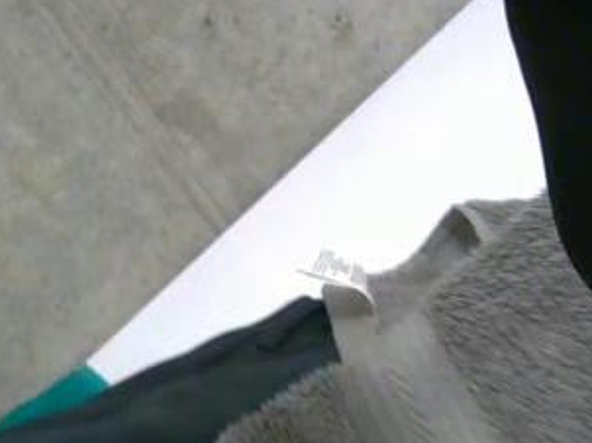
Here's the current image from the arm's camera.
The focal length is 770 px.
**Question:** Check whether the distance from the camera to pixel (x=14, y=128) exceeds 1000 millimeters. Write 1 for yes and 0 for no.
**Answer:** 0

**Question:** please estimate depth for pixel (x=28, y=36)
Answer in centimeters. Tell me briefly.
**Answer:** The depth of pixel (x=28, y=36) is 58.9 centimeters.

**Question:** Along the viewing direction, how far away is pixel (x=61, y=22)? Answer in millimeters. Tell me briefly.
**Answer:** From where the picture was taken, pixel (x=61, y=22) is about 602 millimeters away.

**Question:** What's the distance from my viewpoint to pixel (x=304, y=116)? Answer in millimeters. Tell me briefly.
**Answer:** From where the picture was taken, pixel (x=304, y=116) is about 727 millimeters away.

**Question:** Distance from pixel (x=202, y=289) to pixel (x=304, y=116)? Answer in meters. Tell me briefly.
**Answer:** Pixel (x=202, y=289) lies at a distance from pixel (x=304, y=116) of about 0.202 meters.

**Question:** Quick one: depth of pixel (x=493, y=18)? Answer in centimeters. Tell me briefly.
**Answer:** Measured from the camera, pixel (x=493, y=18) is 75.8 centimeters away.

